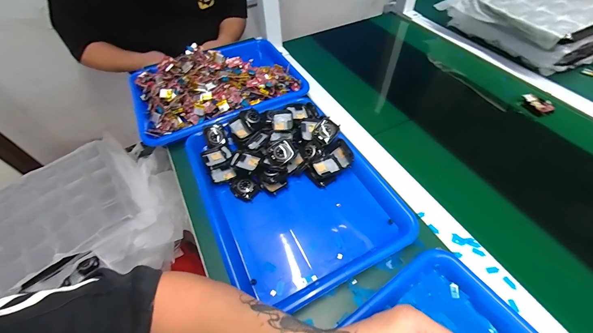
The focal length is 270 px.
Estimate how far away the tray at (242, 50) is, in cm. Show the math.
Edges: (137, 128), (300, 74)
True size ≈ 36.8 cm
Apparent size = sqrt((300 - 137)^2 + (128 - 74)^2) = 172 px
Depth = focal length * true size / apparent size = 270 * 36.8 / 172 = 57.8 cm
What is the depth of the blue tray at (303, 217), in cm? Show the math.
Edges: (209, 221), (418, 221)
True size ≈ 32.7 cm
Apparent size = 418 - 209 = 209 px
Depth = focal length * true size / apparent size = 270 * 32.7 / 209 = 42.2 cm
